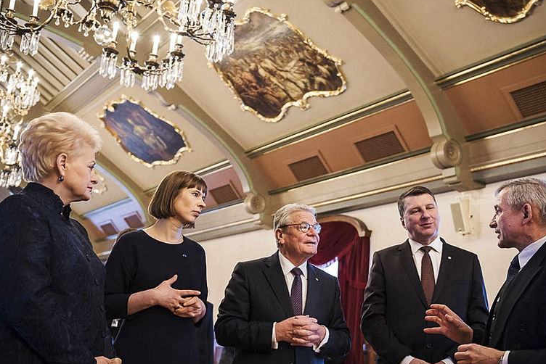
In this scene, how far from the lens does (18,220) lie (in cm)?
178

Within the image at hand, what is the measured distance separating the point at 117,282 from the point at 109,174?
11445 mm

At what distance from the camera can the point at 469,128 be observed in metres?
7.25

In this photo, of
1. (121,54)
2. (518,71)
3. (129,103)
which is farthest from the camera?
(129,103)

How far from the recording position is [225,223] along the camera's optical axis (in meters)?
11.8

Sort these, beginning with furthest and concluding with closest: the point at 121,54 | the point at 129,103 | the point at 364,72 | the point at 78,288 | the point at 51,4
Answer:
the point at 129,103 → the point at 121,54 → the point at 364,72 → the point at 51,4 → the point at 78,288

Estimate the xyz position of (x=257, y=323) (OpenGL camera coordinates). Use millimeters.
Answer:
(-76, -694, -2675)

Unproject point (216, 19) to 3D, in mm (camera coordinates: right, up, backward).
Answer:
(-463, 1320, -4557)

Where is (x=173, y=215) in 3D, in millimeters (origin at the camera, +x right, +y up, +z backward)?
(-479, -163, -2656)

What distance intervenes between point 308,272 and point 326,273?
0.18 m

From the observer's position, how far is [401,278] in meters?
2.91

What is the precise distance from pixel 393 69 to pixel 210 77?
335 cm

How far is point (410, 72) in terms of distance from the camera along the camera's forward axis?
6.89m

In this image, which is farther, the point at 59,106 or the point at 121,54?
the point at 59,106

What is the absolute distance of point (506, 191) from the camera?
2405 mm

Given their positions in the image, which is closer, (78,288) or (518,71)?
(78,288)

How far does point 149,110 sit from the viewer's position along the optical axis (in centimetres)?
1101

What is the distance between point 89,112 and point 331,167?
568 cm

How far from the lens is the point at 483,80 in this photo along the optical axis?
670 cm

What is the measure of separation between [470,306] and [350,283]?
595cm

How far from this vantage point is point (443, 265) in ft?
9.51

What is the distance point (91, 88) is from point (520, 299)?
10.2m

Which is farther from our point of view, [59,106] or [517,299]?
[59,106]
